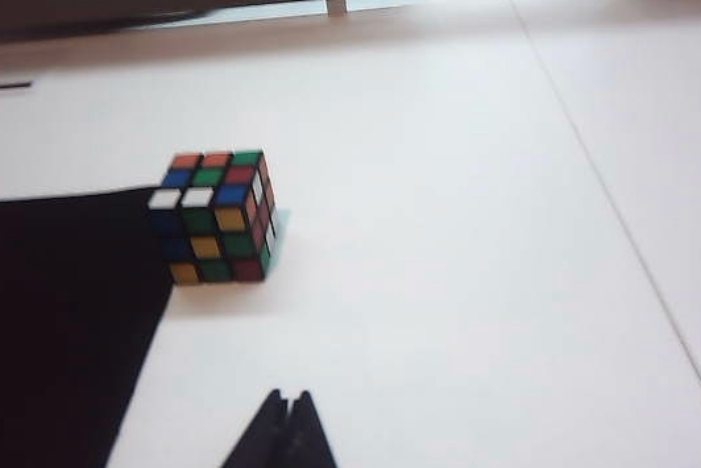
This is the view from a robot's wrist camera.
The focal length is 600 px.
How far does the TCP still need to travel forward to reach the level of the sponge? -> Not in view
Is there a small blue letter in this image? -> No
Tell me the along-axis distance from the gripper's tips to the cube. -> 8.2 in
